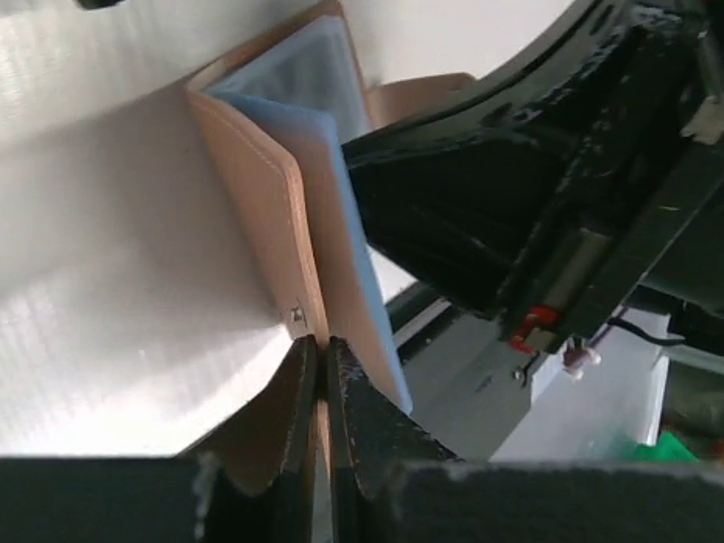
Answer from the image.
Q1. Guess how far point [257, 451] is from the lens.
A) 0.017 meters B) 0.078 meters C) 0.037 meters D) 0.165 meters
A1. B)

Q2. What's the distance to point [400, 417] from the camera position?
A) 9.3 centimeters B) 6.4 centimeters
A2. A)

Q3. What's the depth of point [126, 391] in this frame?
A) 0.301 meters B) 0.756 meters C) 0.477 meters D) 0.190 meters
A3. D)

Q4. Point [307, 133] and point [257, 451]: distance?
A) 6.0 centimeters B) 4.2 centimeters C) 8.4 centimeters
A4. C)

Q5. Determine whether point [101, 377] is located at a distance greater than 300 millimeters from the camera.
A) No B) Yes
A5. A)

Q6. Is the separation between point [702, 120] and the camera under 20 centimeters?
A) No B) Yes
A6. B)

